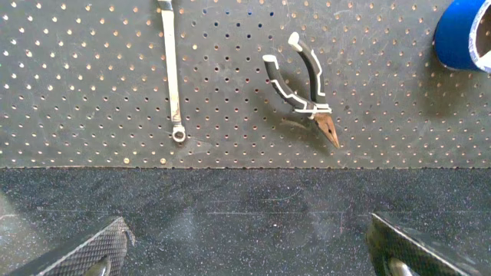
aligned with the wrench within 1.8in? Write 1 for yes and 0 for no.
0
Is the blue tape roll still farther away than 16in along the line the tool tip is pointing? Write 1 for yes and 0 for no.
0
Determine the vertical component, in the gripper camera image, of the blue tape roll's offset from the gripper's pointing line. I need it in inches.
up 2.2in
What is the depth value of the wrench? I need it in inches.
11.4in
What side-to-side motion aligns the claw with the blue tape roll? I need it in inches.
right 8.9in
